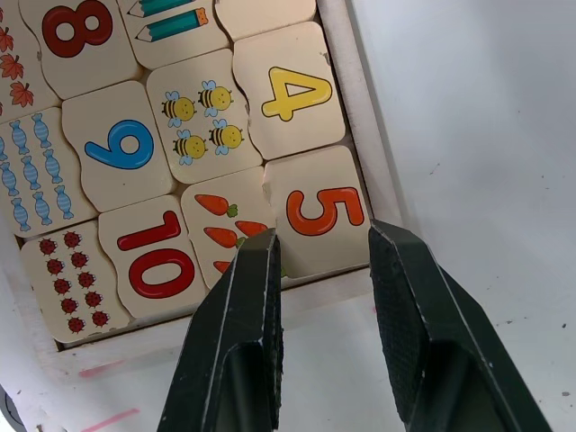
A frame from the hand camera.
measured depth of the spot at pixel (500, 161)	11 cm
the spot at pixel (20, 154) depth estimate	11 cm
range the spot at pixel (102, 155) to the spot at pixel (436, 106)	10 cm
range the spot at pixel (500, 161) to the spot at pixel (199, 41)	10 cm
distance camera to the spot at pixel (199, 41)	10 cm
sensor-to-spot at pixel (144, 337) distance	12 cm
